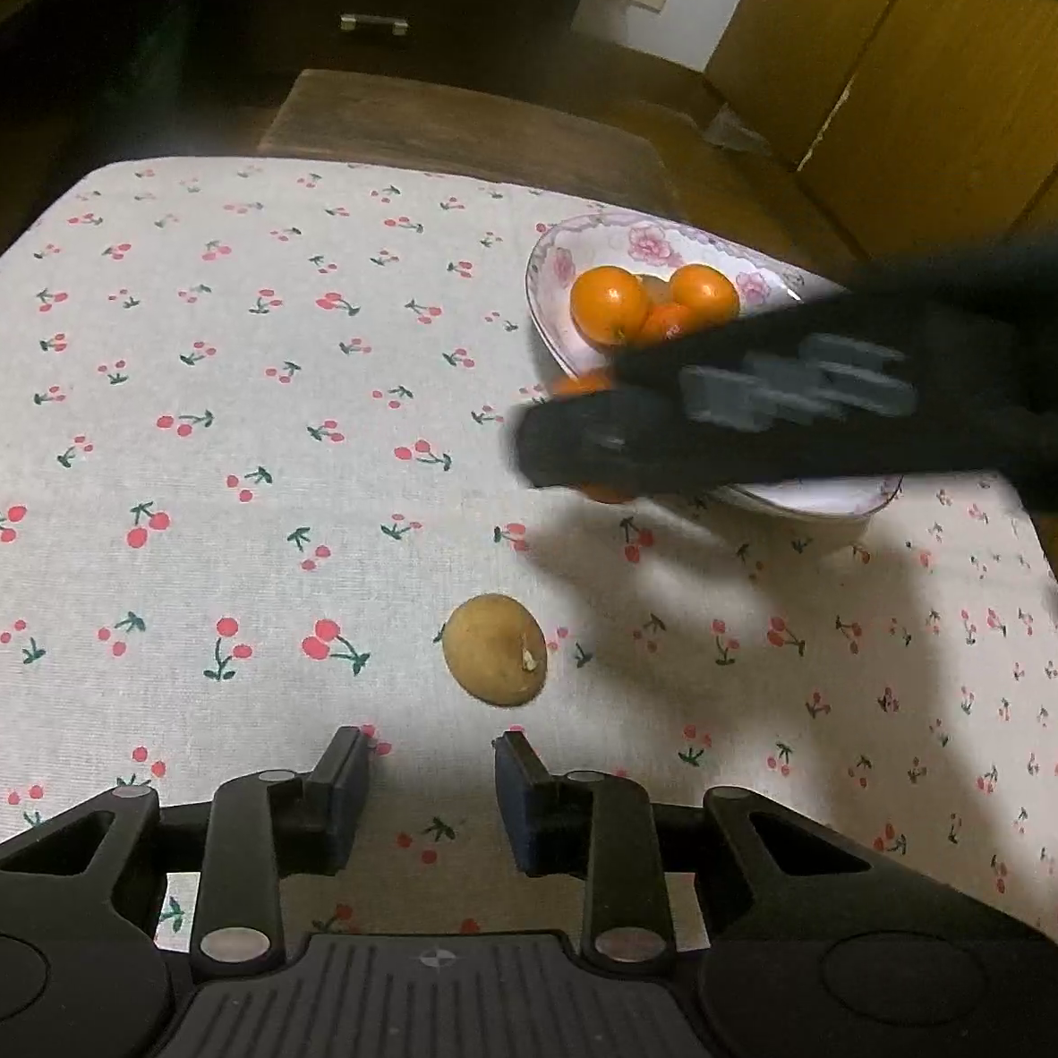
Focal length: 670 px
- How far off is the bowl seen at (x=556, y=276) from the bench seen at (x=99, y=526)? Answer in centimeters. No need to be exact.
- 21 centimeters or so.
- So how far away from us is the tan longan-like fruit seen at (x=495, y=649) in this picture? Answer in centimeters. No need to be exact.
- 17 centimeters or so.
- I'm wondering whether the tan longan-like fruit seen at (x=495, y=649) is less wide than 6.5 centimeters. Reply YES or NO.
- YES.
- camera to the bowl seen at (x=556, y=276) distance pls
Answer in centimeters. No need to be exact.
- Estimated at 26 centimeters.
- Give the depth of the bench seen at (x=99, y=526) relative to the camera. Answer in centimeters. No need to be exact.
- I'd say 18 centimeters.
